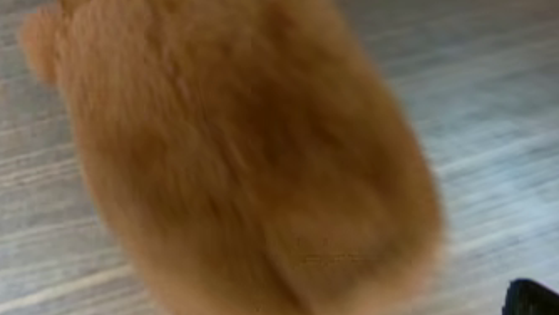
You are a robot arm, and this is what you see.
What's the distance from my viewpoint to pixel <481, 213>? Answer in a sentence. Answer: Pixel <481, 213> sits 21.0cm from the camera.
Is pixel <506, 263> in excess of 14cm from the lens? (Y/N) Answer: Y
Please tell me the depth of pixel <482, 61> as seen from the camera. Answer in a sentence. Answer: From the viewpoint of this photo, pixel <482, 61> is 18.8cm away.
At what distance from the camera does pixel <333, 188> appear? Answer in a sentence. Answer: Along the camera's viewing axis, pixel <333, 188> is 10.3cm out.
